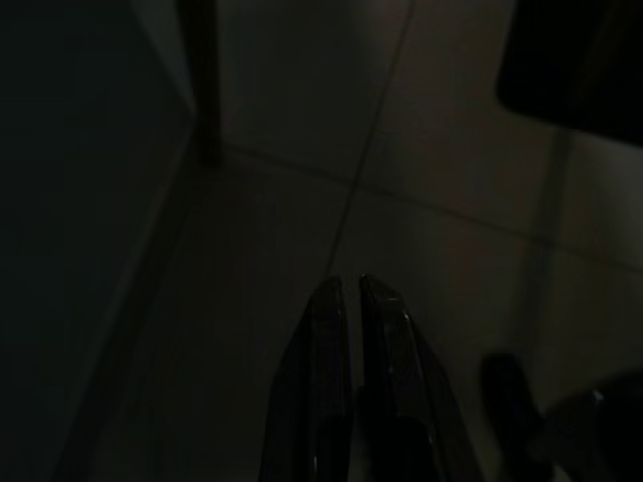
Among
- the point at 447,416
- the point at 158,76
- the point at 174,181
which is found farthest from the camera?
the point at 174,181

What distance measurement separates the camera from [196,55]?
18.93 inches

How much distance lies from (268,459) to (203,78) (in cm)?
53.4

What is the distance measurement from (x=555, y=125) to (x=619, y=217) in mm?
210

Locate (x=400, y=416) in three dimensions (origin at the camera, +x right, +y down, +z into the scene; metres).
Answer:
(0.013, 0.029, 0.066)

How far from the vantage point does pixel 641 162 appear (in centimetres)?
75.6

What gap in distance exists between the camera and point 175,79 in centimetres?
55.6

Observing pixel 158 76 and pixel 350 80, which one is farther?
pixel 350 80

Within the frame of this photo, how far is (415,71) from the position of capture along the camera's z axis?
0.78 metres

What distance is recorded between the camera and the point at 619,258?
72.6 centimetres

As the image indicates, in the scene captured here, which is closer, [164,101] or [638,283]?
[164,101]

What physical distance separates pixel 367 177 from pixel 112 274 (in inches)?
17.39

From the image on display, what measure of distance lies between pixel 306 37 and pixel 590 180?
24.04 inches

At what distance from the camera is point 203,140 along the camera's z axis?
66.8cm

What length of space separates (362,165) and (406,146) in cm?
9.3

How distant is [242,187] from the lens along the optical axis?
2.379ft

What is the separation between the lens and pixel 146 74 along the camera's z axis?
484 millimetres

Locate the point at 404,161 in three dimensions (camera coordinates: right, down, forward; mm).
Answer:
(152, -148, 739)

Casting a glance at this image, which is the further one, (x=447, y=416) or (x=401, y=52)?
(x=401, y=52)

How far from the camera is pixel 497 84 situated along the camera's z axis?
772mm

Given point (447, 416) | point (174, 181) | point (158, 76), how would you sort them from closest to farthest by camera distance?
point (447, 416), point (158, 76), point (174, 181)

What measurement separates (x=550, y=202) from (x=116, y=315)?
0.76 m

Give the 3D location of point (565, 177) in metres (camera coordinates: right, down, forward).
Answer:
(0.458, -0.122, 0.750)
